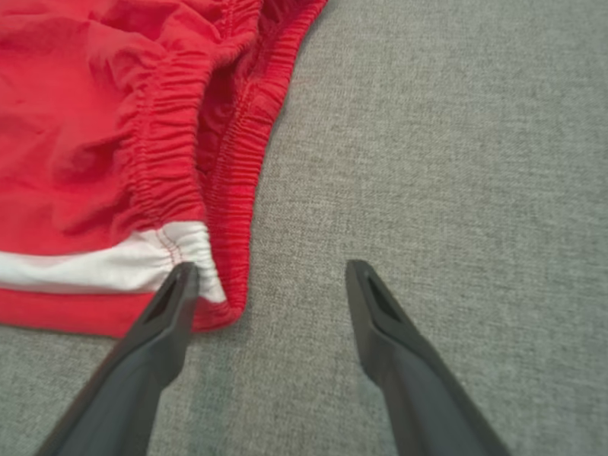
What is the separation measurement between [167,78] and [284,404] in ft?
0.369

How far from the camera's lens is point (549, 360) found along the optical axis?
0.339ft

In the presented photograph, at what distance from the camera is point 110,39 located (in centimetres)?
15.1

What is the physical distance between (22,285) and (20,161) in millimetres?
55

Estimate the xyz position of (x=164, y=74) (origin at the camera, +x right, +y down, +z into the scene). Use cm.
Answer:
(-4.9, -5.4, 12.8)

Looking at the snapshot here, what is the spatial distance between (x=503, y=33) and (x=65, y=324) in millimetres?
209

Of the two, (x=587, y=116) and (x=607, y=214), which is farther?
(x=587, y=116)

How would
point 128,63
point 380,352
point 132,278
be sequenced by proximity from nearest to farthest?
1. point 380,352
2. point 132,278
3. point 128,63

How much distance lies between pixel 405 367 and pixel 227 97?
0.111 metres

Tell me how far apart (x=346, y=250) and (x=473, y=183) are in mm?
48

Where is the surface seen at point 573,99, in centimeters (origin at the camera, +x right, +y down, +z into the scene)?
(9.8, -4.7, 14.9)

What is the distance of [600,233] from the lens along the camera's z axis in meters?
0.120

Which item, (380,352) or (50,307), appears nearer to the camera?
(380,352)

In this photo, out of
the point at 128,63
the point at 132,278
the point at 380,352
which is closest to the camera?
the point at 380,352

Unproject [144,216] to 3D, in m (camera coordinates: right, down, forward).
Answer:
(-0.051, -0.004, 0.114)

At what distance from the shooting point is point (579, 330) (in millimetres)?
107

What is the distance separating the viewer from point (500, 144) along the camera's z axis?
13.9cm

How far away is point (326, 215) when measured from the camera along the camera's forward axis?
127mm

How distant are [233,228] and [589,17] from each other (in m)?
0.182

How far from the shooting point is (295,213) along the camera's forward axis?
0.128 m

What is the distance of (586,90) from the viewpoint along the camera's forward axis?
151mm

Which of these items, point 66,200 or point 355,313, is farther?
point 66,200

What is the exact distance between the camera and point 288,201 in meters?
0.130
